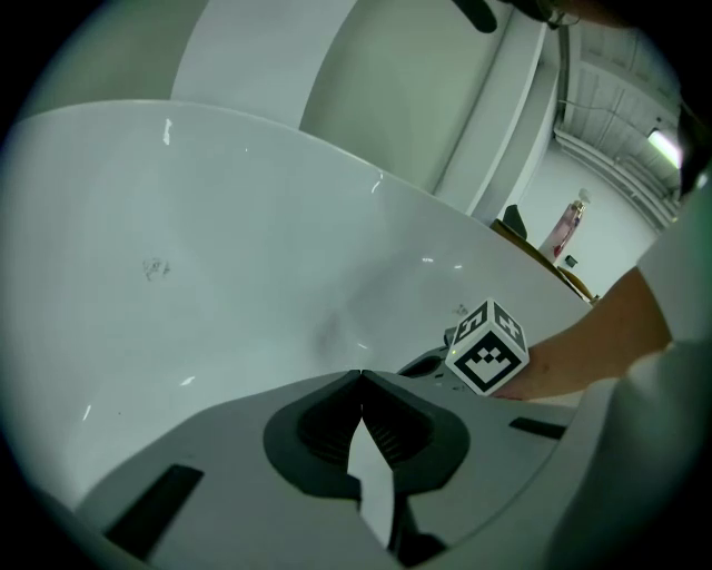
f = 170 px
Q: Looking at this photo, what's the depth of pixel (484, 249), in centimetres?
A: 35.1cm from the camera.
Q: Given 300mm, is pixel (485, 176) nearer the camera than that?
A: No.
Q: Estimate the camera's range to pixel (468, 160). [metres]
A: It's about 0.649m away.
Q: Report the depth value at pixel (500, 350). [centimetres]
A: About 13.1cm.
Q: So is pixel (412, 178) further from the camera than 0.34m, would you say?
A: Yes.
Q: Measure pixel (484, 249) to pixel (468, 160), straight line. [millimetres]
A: approx 685mm
